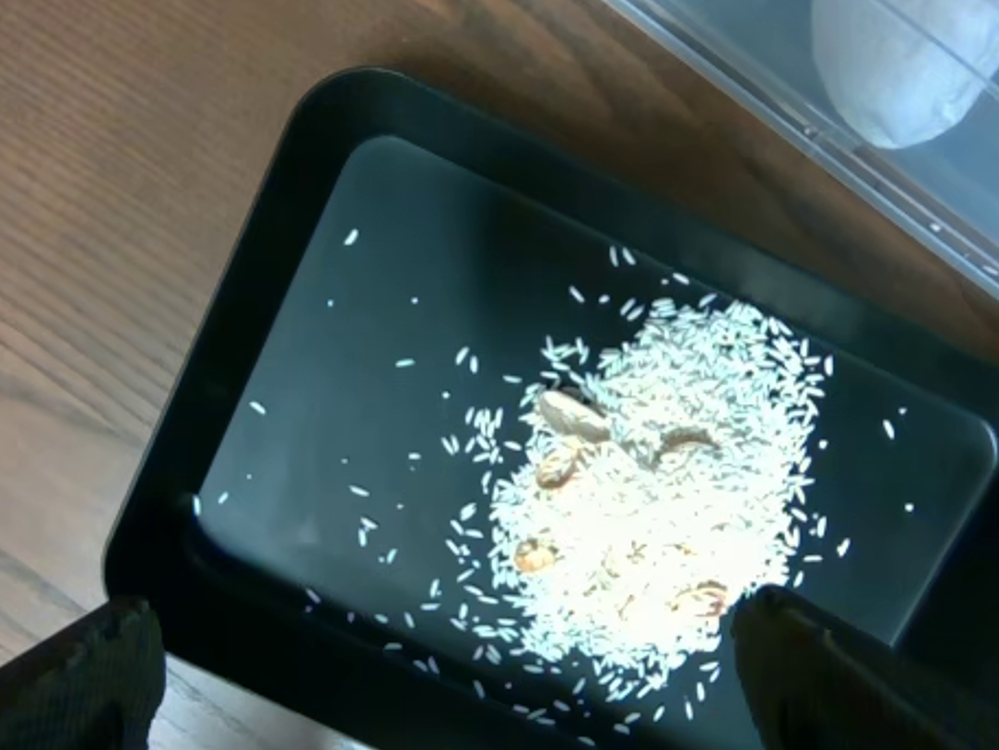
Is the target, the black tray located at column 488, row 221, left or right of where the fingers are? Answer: Should be right.
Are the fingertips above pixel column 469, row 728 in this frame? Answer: Yes.
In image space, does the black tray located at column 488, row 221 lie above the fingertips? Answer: Yes.
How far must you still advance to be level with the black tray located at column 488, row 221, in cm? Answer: The black tray located at column 488, row 221 is 16.8 centimeters ahead.
